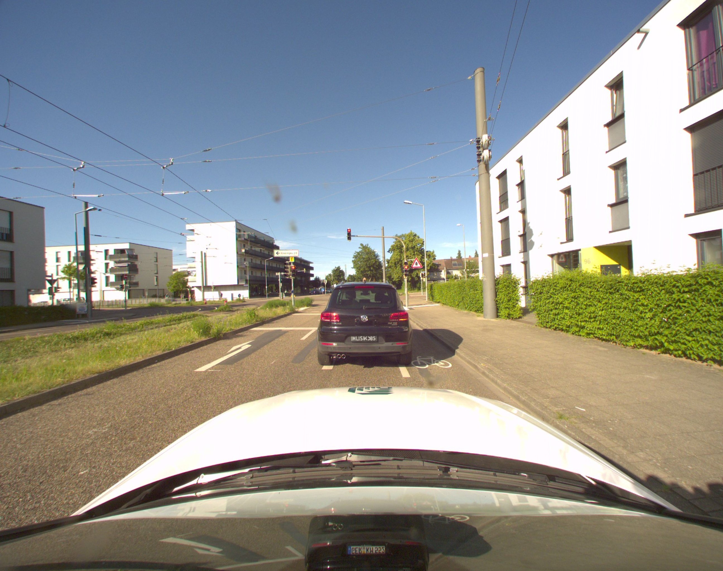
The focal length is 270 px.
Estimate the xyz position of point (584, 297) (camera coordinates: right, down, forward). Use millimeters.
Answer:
(5248, 327, 6523)

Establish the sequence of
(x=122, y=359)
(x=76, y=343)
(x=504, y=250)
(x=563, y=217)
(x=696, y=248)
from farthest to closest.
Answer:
(x=504, y=250), (x=563, y=217), (x=76, y=343), (x=696, y=248), (x=122, y=359)

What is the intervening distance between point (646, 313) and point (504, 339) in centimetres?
260

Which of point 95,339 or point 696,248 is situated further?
point 95,339

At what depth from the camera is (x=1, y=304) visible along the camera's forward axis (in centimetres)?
1951

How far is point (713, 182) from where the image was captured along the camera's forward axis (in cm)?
693

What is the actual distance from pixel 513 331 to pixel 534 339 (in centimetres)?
115

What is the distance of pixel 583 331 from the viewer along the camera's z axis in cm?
673

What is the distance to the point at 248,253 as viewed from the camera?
5871 centimetres

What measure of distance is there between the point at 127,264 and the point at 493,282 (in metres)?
74.1

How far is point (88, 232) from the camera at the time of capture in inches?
950

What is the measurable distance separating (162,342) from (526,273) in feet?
54.2

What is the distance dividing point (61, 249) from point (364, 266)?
67252 mm

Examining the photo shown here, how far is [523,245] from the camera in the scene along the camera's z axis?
14.9 m

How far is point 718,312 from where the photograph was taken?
4059 millimetres

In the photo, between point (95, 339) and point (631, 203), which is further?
point (95, 339)

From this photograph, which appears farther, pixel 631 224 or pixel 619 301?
pixel 631 224

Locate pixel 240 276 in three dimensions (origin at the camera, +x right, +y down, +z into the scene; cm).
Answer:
(-2727, -162, 5831)

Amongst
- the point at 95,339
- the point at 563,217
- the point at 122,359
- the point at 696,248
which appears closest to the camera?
the point at 122,359

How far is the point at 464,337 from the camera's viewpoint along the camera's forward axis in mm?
7276

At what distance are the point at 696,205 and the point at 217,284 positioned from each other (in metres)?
63.9

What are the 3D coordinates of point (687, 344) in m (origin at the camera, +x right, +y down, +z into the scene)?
(5.34, 0.99, 4.50)

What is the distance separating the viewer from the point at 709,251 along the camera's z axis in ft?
23.4
